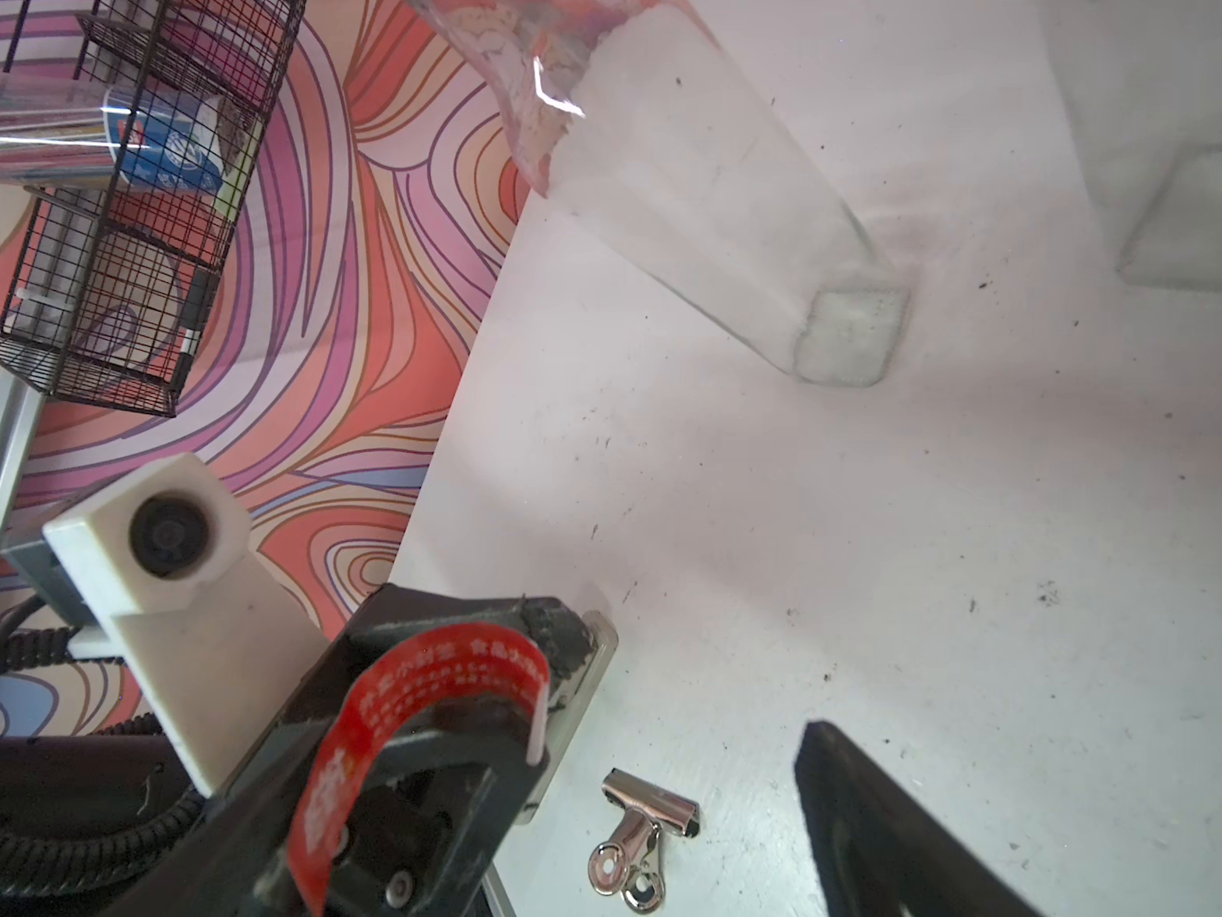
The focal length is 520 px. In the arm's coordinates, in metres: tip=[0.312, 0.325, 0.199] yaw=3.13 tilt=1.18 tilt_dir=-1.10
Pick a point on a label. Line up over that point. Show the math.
Label: at (417, 699)
Where the gripper would land: (931, 759)
Offset right in the picture ≈ -0.025 m
Offset up in the picture ≈ 0.009 m
Picture right, in the arm's axes = (cos(yaw), sin(yaw)) = (cos(3.13), sin(3.13)) = (-1.000, 0.012)
Picture up, in the arm's axes = (-sin(yaw), cos(yaw)) = (-0.012, -1.000)
Move = offset right * picture right + offset up * picture up = -0.025 * (-1.000, 0.012) + 0.009 * (-0.012, -1.000) = (0.025, -0.009) m
Target = tip + move = (0.312, 0.325) + (0.025, -0.009) = (0.337, 0.316) m
Length of the move = sqrt(0.025^2 + (-0.009)^2) = 0.027 m
Lined up before the move (within 0.02 m)? 0.027 >= 0.02, so no
